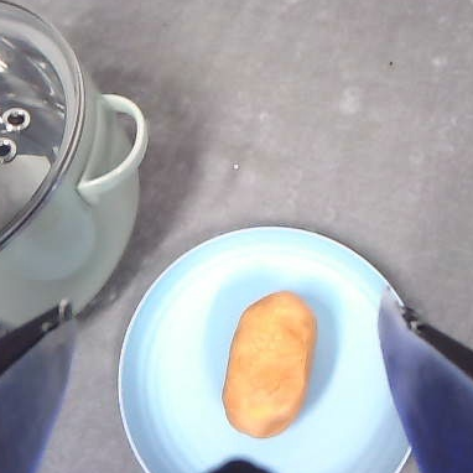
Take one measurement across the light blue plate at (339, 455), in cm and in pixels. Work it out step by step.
True size ≈ 16.0 cm
Edge pixels: (264, 228), (264, 467)
Size in pixels = 467 - 228 = 239 px
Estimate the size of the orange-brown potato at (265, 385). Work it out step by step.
True size ≈ 8.7 cm
Edge pixels: (256, 435), (282, 293)
Size in pixels = √((282 - 256)² + (435 - 293)²) = 144 px
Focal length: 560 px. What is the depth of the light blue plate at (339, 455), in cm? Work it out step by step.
Depth = focal length · true size / size in pixels = 560 · 16.0 / 239 = 37.5 cm
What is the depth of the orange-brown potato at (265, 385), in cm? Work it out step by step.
Depth = focal length · true size / size in pixels = 560 · 8.7 / 144 = 33.8 cm
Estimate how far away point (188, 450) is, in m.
0.37
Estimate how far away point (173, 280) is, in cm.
40.9
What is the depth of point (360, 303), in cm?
39.4
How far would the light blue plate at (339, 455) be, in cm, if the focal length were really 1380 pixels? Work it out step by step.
Depth = focal length · true size / size in pixels = 1380 · 16.0 / 239 = 92.4 cm
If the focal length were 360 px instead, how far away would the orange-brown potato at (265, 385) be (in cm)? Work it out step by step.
Depth = focal length · true size / size in pixels = 360 · 8.7 / 144 = 21.7 cm
